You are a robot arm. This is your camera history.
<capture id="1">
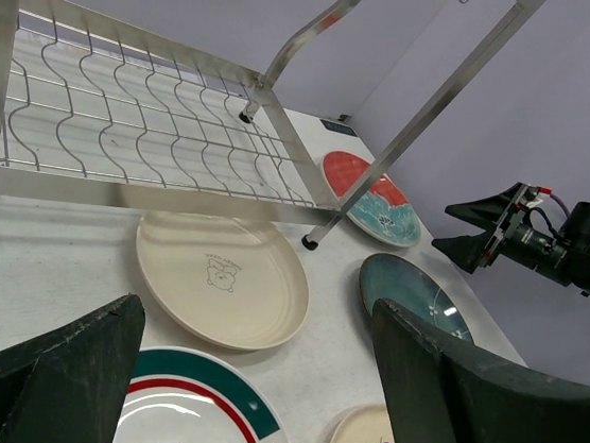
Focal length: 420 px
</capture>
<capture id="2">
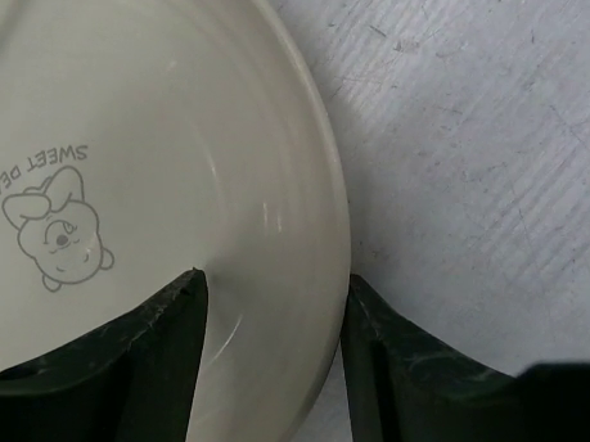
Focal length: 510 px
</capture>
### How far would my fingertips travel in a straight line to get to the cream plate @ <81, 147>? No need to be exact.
72 millimetres

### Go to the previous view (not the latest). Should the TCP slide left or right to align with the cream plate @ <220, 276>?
left

